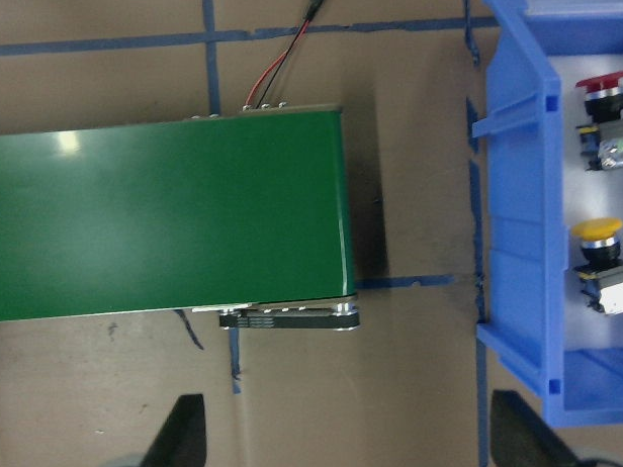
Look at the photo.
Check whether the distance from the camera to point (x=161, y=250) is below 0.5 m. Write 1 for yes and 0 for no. 1
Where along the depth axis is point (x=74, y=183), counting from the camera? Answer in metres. ~0.377 m
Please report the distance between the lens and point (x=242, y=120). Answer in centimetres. ~36.9 cm
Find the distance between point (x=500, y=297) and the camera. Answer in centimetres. ~42.1 cm
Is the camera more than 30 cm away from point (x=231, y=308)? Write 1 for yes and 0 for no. 1
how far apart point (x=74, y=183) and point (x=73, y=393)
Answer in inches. ~8.7 in
